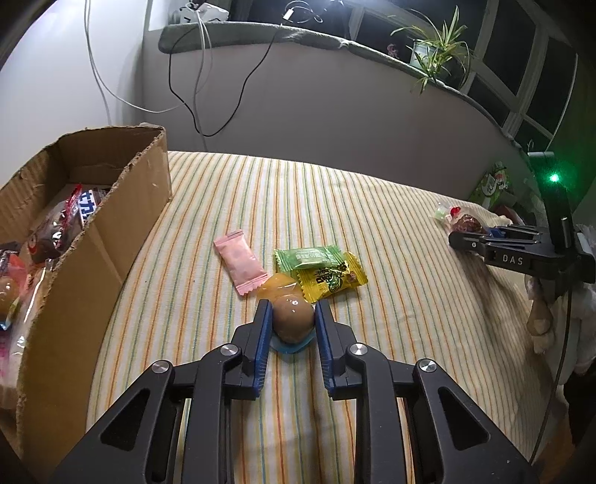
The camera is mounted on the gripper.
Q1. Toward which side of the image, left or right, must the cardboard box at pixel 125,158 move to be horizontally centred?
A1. Right

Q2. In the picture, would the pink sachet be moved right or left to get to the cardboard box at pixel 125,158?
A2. Left

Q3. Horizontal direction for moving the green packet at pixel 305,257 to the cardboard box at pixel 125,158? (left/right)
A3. Left

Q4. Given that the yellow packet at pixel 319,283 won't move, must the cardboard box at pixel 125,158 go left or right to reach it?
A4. Right

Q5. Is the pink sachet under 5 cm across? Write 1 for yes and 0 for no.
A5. 1

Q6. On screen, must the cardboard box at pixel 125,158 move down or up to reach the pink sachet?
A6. Down

